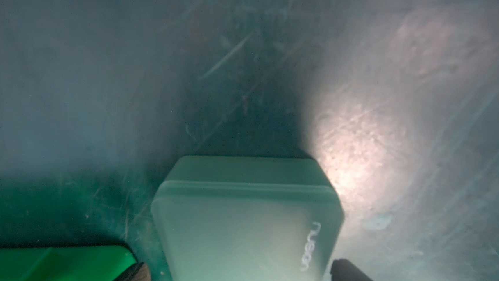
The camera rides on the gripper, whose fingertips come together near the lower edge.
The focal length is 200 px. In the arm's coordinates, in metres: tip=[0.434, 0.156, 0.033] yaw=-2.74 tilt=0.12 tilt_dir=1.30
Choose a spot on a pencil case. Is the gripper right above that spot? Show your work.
Pencil case: at (247, 257)
Going straight down, the gripper lands at: (236, 278)
Offset right in the image ≈ 0.005 m
Offset up in the image ≈ 0.021 m
Image right, in the arm's axes = (cos(yaw), sin(yaw)) = (cos(-2.74), sin(-2.74)) = (-0.920, -0.391)
Image up, in the arm's axes = (-sin(yaw), cos(yaw)) = (0.391, -0.920)
Move = offset right × image right + offset up × image up = 0.005 × (-0.920, -0.391) + 0.021 × (0.391, -0.920) = (0.004, -0.021) m
Goal = tip + move = (0.434, 0.156) + (0.004, -0.021) = (0.438, 0.135) m
Length of the move = √(0.004² + (-0.021)²) = 0.021 m
Lined up (within 0.02 m)? 0.021 ≥ 0.02, so no
